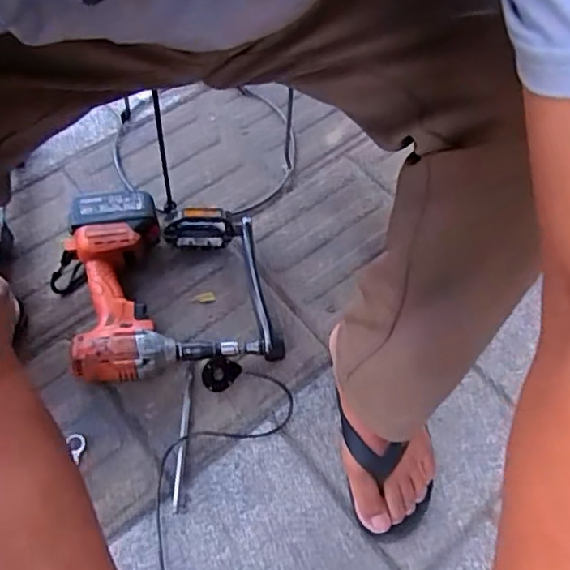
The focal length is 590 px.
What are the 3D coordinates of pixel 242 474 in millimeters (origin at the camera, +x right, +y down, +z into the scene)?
(-50, 224, 705)

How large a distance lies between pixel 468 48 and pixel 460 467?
0.511 meters

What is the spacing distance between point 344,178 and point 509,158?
530 millimetres

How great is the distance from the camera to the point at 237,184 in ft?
2.960

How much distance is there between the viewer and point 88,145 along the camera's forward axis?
0.925 metres

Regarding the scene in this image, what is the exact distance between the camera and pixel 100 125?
940mm

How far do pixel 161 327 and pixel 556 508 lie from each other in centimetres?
59.9

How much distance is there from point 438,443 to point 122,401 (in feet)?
1.296

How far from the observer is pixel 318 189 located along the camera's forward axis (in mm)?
907

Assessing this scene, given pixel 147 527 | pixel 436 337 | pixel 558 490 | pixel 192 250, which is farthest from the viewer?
pixel 192 250

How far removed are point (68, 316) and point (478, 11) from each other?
617 millimetres

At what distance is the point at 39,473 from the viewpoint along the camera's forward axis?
1.210 ft

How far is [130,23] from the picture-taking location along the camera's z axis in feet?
1.071

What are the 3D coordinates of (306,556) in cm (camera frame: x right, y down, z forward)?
(2.4, 30.1, 66.4)

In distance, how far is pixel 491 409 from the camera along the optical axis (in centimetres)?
75.2

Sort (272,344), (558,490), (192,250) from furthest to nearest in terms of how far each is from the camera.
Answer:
1. (192,250)
2. (272,344)
3. (558,490)

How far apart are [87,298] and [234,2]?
1.780ft

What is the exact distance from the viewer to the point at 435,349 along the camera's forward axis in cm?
58.5

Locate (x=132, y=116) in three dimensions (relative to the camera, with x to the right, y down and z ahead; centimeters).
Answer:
(-24.3, -26.9, 94.0)

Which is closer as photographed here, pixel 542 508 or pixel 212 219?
pixel 542 508

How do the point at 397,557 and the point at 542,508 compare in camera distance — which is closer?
the point at 542,508

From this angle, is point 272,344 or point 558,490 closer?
point 558,490

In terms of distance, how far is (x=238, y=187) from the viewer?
0.901m
